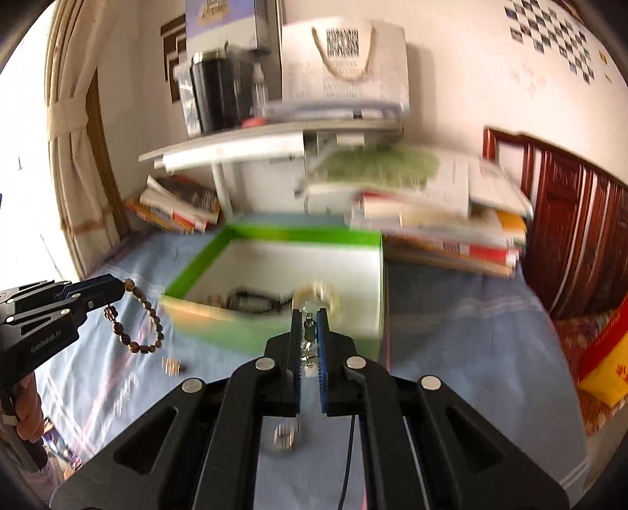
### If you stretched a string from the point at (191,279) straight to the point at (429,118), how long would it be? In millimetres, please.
In the real scene, the point at (191,279) and the point at (429,118) are separated by 592 millimetres, point to point.

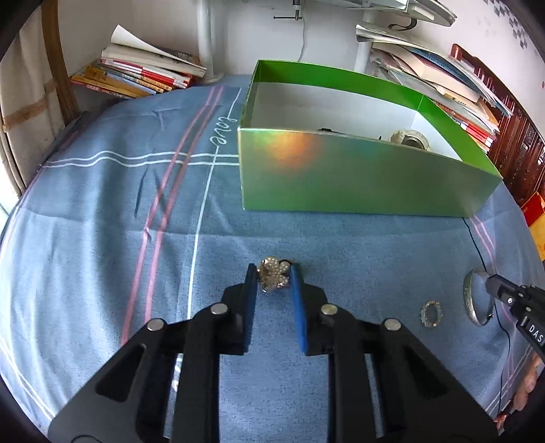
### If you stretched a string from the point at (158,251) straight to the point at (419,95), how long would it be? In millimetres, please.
In the real scene, the point at (158,251) and the point at (419,95) are separated by 405 millimetres, point to point.

